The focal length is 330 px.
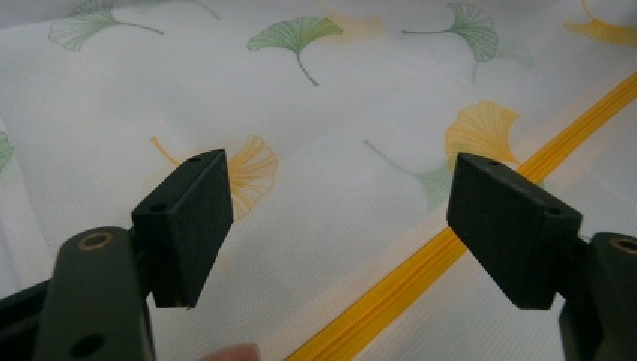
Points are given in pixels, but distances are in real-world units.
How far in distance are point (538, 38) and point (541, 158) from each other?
99 mm

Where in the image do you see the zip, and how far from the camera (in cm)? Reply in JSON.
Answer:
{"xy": [451, 248], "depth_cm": 12.9}

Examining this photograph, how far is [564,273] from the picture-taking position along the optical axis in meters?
0.065

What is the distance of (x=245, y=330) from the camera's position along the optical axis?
109 millimetres

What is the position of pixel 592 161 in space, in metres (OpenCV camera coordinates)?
(0.131, -0.009, 0.155)

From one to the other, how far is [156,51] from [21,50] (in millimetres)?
69

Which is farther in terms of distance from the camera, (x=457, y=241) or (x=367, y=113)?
(x=367, y=113)

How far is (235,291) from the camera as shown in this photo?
116mm

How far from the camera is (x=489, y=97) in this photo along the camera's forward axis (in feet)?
0.574

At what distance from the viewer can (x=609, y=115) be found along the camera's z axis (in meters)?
0.172

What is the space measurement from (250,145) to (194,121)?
0.031 meters

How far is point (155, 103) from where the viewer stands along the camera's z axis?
16.0cm

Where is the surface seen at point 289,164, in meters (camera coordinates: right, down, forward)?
(-0.013, -0.007, 0.146)

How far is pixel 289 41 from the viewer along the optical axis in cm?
19.1

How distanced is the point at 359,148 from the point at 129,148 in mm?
104

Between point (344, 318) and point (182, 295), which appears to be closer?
point (182, 295)

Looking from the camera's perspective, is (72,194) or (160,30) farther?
(160,30)

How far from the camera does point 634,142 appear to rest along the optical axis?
16.3 cm
